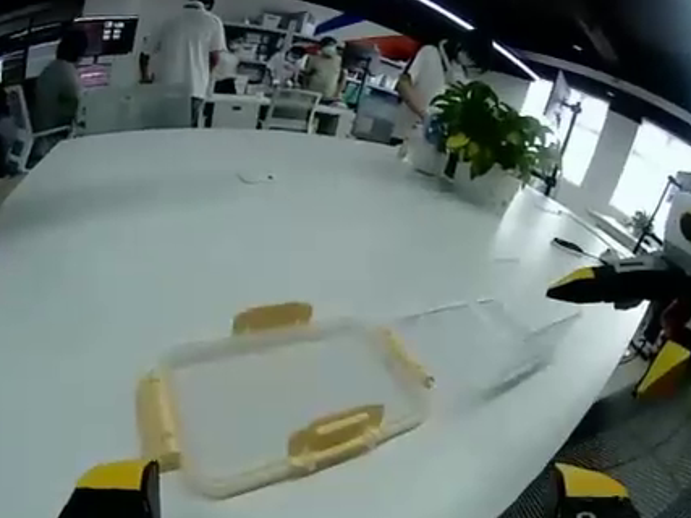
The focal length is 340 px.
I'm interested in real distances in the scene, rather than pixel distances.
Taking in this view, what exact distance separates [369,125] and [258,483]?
302.4cm

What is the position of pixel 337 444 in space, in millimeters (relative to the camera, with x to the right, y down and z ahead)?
(-5, 102, 170)

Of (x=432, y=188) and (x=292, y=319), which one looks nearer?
(x=292, y=319)

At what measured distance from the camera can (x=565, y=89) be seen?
5.995ft

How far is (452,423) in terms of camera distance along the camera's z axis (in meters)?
0.219

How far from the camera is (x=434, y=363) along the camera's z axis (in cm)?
27.3

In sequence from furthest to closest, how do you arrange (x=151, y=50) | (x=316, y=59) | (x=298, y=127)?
(x=316, y=59)
(x=298, y=127)
(x=151, y=50)

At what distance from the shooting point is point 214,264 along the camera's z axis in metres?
0.329

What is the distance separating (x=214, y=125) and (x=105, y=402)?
10.631 ft

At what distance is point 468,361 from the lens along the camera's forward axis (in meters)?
0.286

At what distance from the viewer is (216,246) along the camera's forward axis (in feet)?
1.178

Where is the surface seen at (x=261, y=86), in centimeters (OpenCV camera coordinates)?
(-117.7, -245.7, 430.5)

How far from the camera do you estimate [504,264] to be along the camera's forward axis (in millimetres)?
526

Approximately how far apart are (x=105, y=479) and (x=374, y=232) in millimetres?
455

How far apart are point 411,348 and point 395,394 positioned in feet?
0.193

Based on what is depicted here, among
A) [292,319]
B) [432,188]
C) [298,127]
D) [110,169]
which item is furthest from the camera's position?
[298,127]

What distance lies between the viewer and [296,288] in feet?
1.060

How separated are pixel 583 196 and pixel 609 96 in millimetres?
1865

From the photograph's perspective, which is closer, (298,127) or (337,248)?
(337,248)

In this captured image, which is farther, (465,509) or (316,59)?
(316,59)

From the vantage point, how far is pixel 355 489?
0.161 meters

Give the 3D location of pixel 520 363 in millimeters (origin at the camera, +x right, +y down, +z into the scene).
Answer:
(176, 100, 300)

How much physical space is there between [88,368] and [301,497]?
0.170m
